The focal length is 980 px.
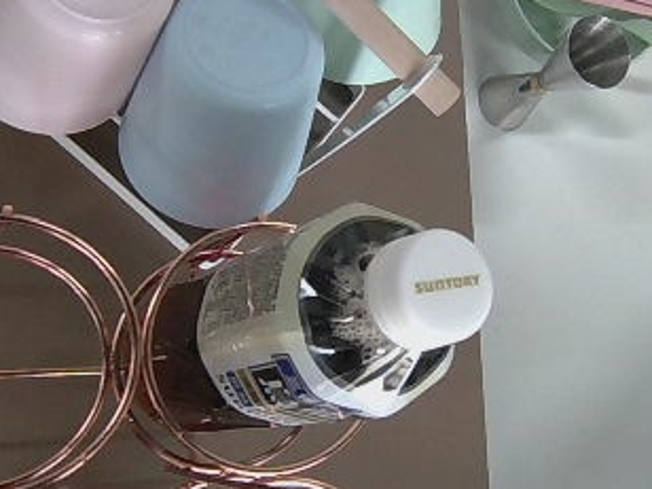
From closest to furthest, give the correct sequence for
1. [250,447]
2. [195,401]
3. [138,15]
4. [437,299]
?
[437,299] → [138,15] → [195,401] → [250,447]

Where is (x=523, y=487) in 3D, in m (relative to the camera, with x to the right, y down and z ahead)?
(0.133, 0.163, 0.656)

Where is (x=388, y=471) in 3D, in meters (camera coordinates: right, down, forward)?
(0.033, 0.118, 0.515)

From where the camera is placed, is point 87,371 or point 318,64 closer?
point 318,64

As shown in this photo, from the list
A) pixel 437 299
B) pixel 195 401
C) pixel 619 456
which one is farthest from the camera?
pixel 619 456

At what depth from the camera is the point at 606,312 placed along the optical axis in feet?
2.30

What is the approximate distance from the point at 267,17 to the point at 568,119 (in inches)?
16.21

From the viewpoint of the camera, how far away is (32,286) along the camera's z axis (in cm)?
47.0

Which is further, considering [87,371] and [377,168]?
[377,168]

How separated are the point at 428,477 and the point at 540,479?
169mm

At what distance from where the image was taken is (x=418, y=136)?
0.55 metres

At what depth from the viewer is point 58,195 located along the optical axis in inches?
18.94

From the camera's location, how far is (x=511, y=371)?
668 millimetres

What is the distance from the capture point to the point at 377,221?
0.29 metres

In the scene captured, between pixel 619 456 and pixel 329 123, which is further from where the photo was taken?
pixel 619 456

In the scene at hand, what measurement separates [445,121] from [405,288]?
12.29 inches

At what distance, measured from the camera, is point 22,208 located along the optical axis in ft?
1.56

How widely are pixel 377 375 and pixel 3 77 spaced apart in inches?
7.31

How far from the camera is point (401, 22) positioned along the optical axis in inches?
16.20

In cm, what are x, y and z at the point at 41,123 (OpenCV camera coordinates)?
(-11.0, -4.7, 39.2)

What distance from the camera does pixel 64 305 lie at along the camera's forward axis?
0.47 meters

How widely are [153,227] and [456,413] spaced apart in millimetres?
189

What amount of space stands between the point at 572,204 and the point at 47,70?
447 mm
